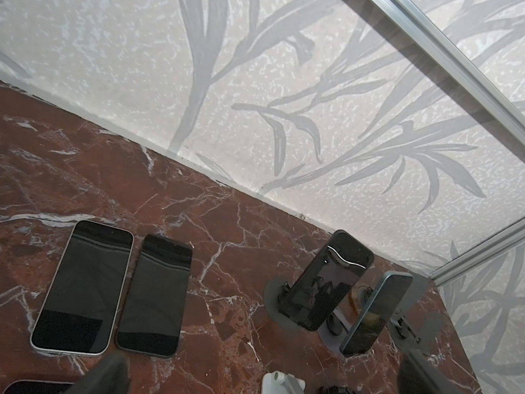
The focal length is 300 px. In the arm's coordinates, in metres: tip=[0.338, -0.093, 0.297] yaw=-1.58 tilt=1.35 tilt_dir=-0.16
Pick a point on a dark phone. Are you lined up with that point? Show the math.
Dark phone: pixel (152, 315)
Spot straight below the gripper: below the picture
Error right in the picture ~ 0.026 m
Error up in the picture ~ 0.150 m
Picture right, in the arm's axes = (cos(yaw), sin(yaw)) = (cos(-1.58), sin(-1.58)) = (-0.009, -1.000)
Picture up, in the arm's axes = (-sin(yaw), cos(yaw)) = (1.000, -0.009)
Move = error right * picture right + error up * picture up = 0.026 * (-0.009, -1.000) + 0.150 * (1.000, -0.009) = (0.150, -0.027) m
Goal = tip + move = (0.338, -0.093) + (0.150, -0.027) = (0.488, -0.120) m
Length of the move = sqrt(0.150**2 + (-0.027)**2) = 0.152 m
Lined up (within 0.02 m)? 0.152 >= 0.02, so no
